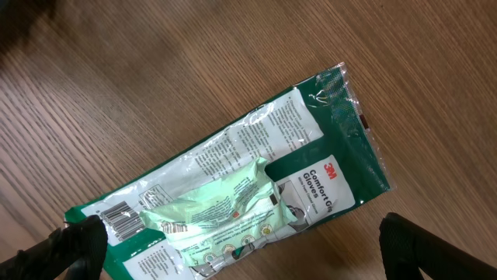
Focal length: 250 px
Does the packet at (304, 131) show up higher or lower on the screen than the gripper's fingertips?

Higher.

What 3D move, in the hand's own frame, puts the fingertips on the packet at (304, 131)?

Right: 5.3cm, down: 2.5cm, forward: 14.6cm.

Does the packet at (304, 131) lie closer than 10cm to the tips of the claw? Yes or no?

No.

